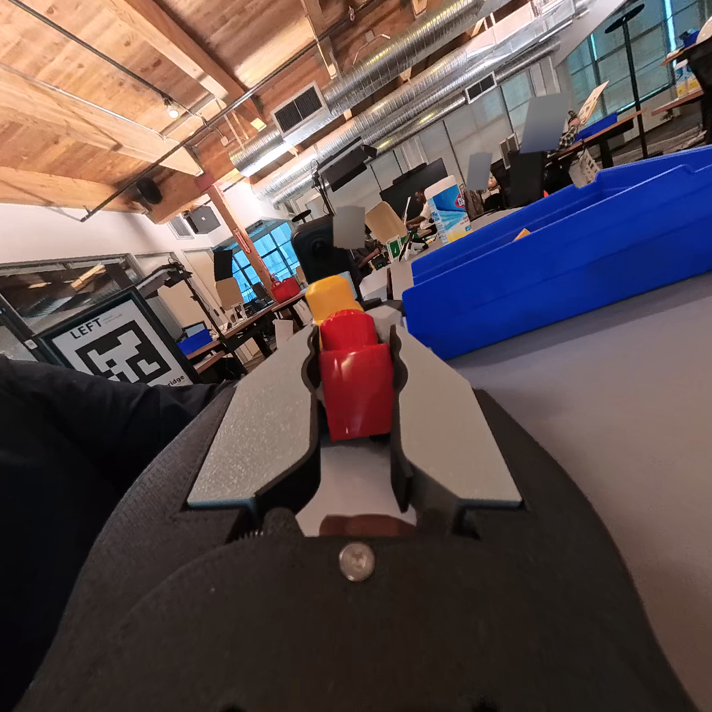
Comparing the wipes tub at pixel (448, 211) and the red block at pixel (356, 385), the smaller distance from the camera belongs to the red block.
The range from the camera to pixel (117, 33) is 2559 mm.
Pixel (55, 197) has a depth from the camera of 3544 mm.
The depth at pixel (42, 265) is 3357 mm.
Along the camera's viewing axis, the yellow block at pixel (329, 298) is 160 mm out.
The distance between the camera and pixel (327, 629) comes out to 43 mm.
From the lens, pixel (643, 359) is about 219 mm away.
